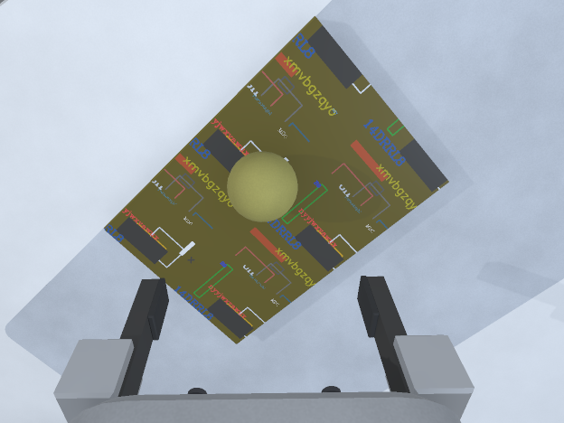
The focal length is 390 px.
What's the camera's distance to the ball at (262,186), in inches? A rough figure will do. approx. 8 inches
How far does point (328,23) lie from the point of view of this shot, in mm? approx. 222 millimeters
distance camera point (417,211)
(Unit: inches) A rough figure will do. approx. 10 inches
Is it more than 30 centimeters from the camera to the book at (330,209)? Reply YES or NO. NO
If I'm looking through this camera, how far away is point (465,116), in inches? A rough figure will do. approx. 10 inches
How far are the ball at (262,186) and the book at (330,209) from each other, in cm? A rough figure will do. approx. 6 centimeters
